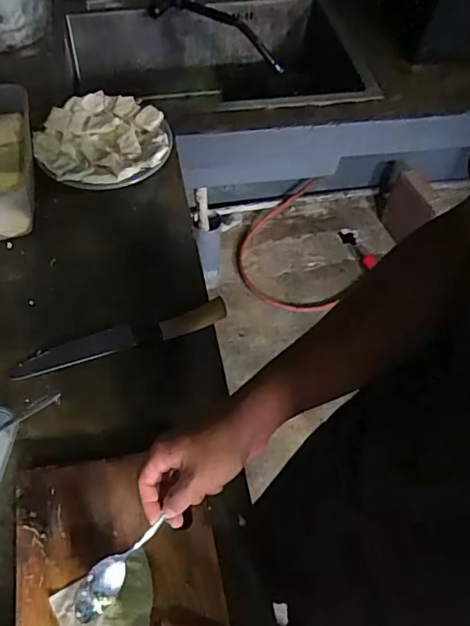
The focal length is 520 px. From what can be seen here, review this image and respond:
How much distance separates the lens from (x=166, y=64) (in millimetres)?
1248

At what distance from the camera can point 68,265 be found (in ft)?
2.339

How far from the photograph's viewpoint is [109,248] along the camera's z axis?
2.419 feet

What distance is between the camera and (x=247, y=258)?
1838 mm

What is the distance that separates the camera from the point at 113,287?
69.7cm

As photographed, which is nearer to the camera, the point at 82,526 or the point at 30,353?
the point at 82,526

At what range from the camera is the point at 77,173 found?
0.777m

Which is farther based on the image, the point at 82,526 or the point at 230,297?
the point at 230,297

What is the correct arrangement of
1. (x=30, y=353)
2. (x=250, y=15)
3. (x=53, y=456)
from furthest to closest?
1. (x=250, y=15)
2. (x=30, y=353)
3. (x=53, y=456)

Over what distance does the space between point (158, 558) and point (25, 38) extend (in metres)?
0.992

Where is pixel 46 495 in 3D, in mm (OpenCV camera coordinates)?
(-194, 186, 511)

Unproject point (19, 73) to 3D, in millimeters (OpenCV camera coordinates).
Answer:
(-463, -514, 1081)

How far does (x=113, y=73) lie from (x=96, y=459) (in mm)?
1008

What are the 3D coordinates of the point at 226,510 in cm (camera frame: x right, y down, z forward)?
(-1.1, 20.5, 54.3)

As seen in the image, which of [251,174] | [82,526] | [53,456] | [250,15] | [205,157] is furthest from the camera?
[250,15]

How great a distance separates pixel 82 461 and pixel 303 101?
0.766 m

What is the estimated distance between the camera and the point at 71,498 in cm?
51.2

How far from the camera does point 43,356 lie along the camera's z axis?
62.3 centimetres

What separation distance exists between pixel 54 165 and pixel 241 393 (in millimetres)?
521

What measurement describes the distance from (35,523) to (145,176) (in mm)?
522

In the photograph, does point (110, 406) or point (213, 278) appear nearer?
point (110, 406)

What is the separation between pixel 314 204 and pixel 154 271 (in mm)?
1351

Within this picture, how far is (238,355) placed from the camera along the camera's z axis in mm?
1590
